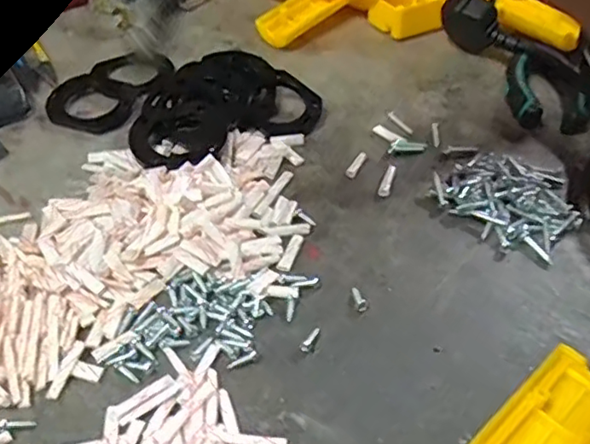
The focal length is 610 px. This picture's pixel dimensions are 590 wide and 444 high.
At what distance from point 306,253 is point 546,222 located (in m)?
0.133

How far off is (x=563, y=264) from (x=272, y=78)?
218 millimetres

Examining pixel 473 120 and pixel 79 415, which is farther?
pixel 473 120

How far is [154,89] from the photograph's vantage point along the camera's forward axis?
0.404m

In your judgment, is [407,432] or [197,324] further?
[197,324]

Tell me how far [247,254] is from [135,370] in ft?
0.265

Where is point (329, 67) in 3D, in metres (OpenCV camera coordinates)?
(0.026, -0.116, 0.456)

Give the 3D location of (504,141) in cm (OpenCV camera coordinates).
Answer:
(13.6, -5.2, 39.3)

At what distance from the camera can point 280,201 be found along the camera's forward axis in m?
0.344

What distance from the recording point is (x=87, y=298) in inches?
11.44

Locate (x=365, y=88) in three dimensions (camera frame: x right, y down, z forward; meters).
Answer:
(0.050, -0.095, 0.432)

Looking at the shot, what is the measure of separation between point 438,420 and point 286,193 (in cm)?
15.3

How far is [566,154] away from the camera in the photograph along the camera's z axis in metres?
0.381

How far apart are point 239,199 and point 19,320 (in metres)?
0.127

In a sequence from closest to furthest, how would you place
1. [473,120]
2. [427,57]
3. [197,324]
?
1. [197,324]
2. [473,120]
3. [427,57]

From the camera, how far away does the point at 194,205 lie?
0.324 m

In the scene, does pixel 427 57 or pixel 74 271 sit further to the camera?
pixel 427 57

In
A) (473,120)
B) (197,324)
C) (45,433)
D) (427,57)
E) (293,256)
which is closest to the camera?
(45,433)

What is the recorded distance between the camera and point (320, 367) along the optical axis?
0.274 m

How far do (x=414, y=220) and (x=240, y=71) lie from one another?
162 mm

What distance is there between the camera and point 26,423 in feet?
0.822

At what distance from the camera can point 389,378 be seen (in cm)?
27.0

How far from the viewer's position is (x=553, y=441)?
0.234 m
